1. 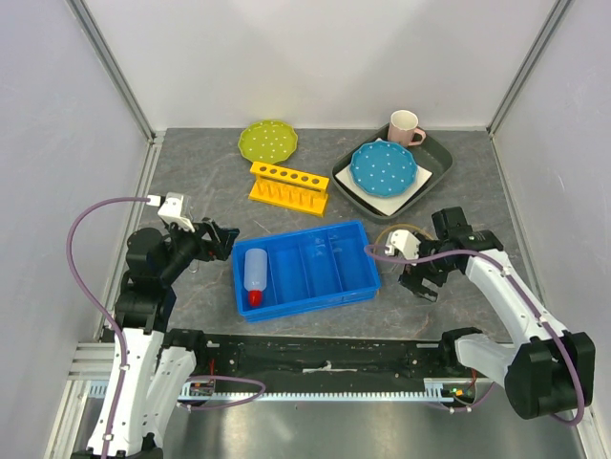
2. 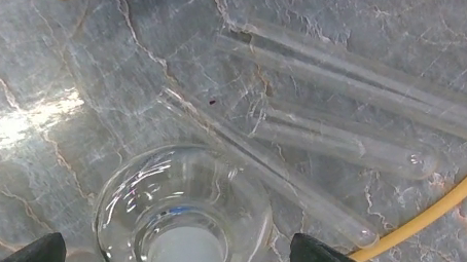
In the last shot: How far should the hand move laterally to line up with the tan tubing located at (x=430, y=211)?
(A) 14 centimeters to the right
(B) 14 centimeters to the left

A

